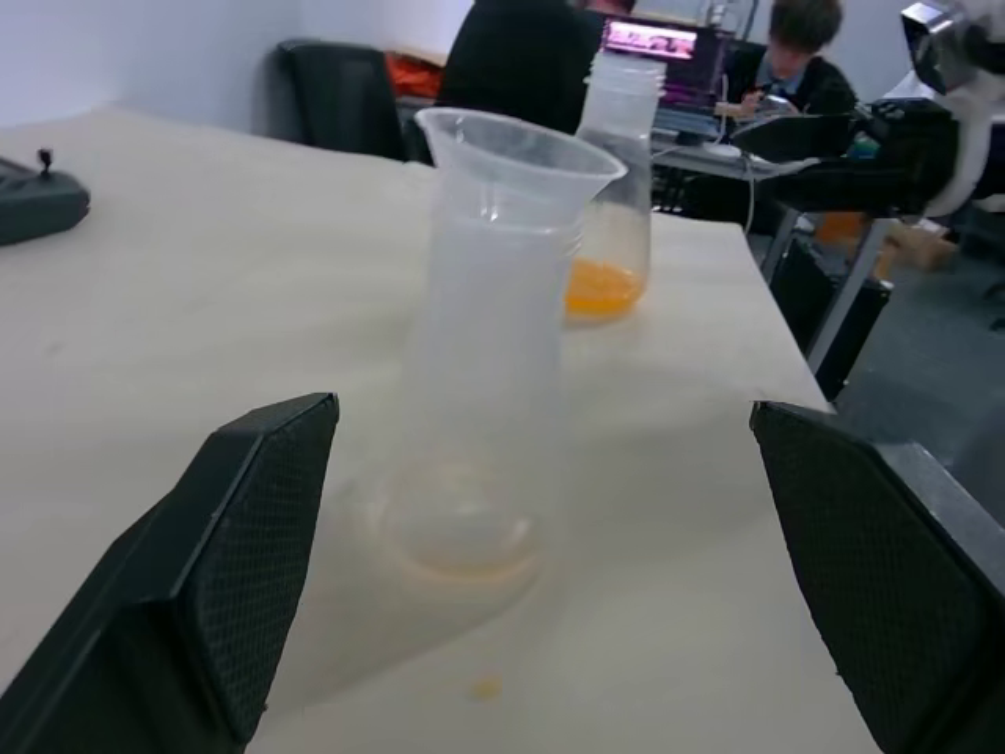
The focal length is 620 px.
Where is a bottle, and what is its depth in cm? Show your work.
Position in the image: (619, 124)
Edges: (604, 317), (625, 57)
Size in pixels = √((625 − 604)² + (317 − 57)²) = 261 px
True size ≈ 17.3 cm
Depth = focal length × true size ÷ size in pixels = 620 × 17.3 ÷ 261 = 41.1 cm
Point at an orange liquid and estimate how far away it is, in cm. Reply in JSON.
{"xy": [605, 289], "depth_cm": 44.9}
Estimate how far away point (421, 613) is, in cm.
21.3
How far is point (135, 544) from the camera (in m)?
0.06
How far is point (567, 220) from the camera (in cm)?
16.5
